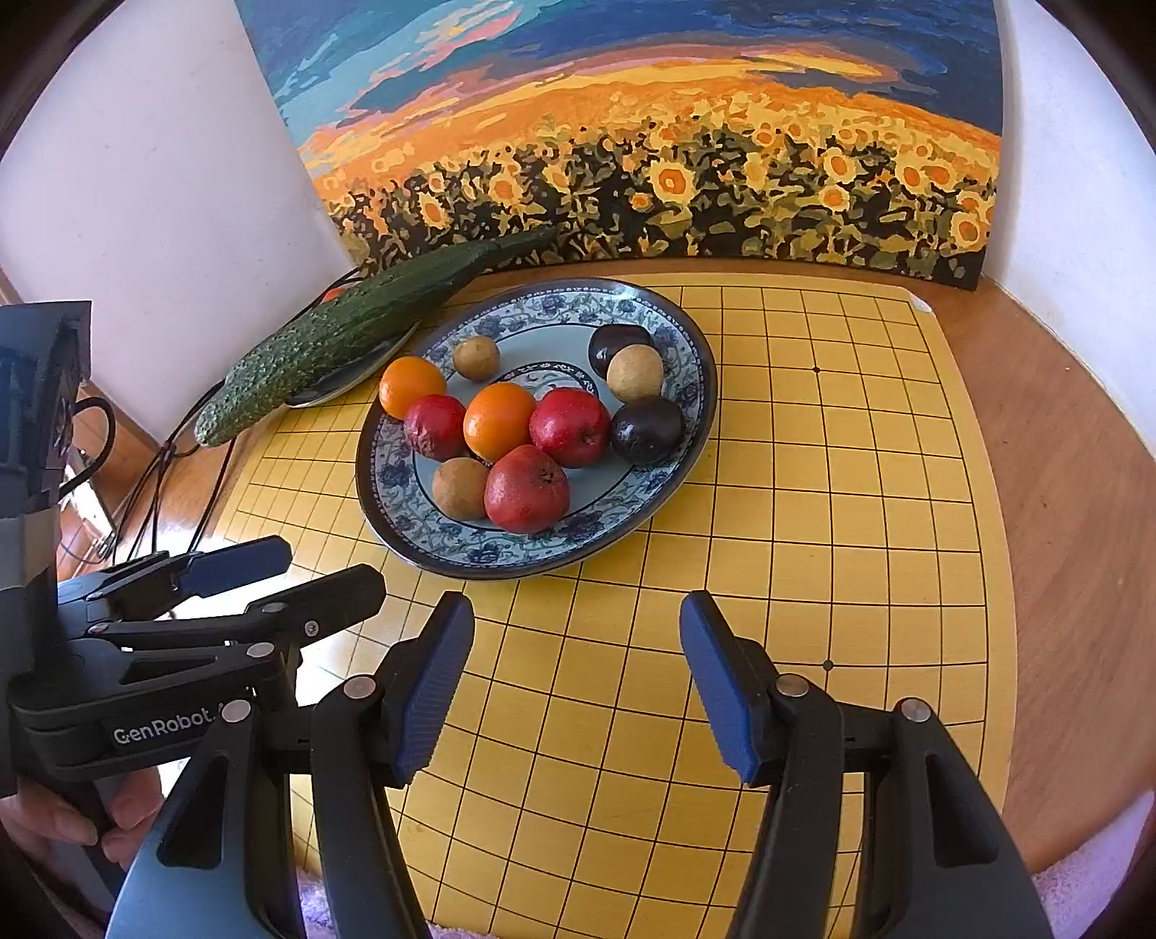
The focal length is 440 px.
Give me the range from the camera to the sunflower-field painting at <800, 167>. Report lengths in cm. Approximately 18.5 cm.
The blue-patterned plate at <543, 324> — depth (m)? Somewhere near 0.239 m.
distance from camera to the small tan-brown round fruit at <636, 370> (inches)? Looks like 6.6 in.
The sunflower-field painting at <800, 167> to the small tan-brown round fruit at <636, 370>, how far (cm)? The distance is about 17.5 cm.
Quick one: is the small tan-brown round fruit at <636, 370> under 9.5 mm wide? No.
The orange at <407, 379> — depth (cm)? Around 20.2 cm.
